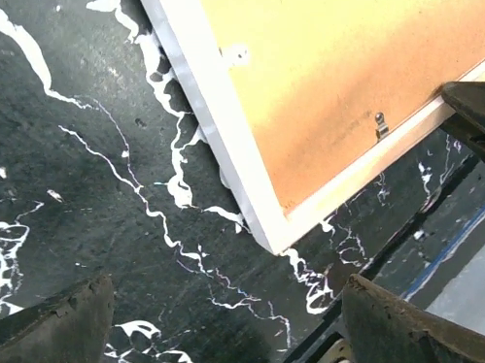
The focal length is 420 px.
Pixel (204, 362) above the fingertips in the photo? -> No
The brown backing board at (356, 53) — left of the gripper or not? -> No
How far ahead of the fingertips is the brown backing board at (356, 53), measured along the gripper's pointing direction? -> Around 144 mm
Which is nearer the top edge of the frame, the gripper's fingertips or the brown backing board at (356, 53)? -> The brown backing board at (356, 53)
